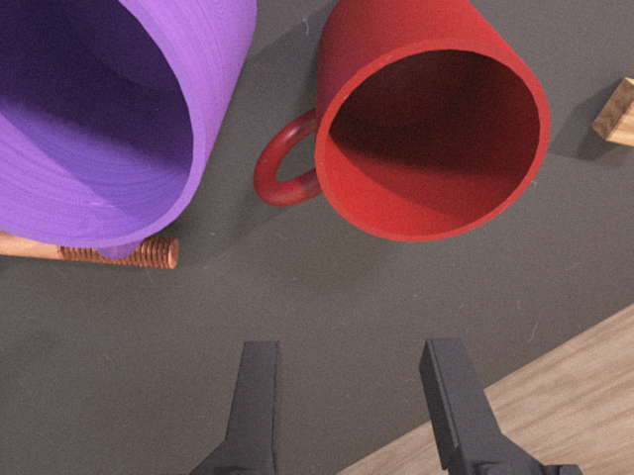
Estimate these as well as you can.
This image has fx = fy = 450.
| the bolt near <143, 255> distance to camera | 10.6 in. |
| camera depth of the surface at <375, 396> | 16.4 in. |
| less depth (the mug near <414, 122> vs the surface at <177, 380>) | The mug near <414, 122>. |
| camera depth of the surface at <337, 461> | 20.2 in. |
| camera depth of the surface at <338, 422> | 17.8 in. |
| closer to camera (the surface at <604, 154> vs the surface at <439, 192>) | The surface at <439, 192>. |
| viewer distance to the surface at <565, 185> | 10.2 in. |
